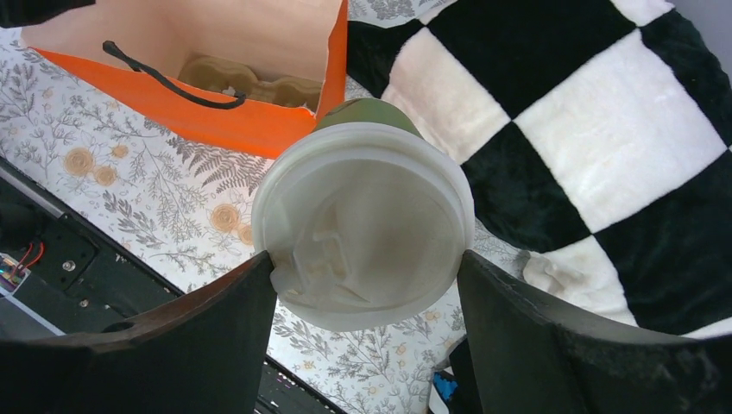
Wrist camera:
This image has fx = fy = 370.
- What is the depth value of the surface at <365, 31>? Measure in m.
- Maybe 0.499m.
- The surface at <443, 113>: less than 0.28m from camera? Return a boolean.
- false
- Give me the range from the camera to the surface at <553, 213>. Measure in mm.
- I'd estimate 403mm.
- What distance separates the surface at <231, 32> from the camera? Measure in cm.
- Its depth is about 42.0cm.
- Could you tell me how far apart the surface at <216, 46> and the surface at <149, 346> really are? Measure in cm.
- Straight line: 47.8cm.
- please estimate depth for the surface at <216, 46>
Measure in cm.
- It's about 45.6cm away.
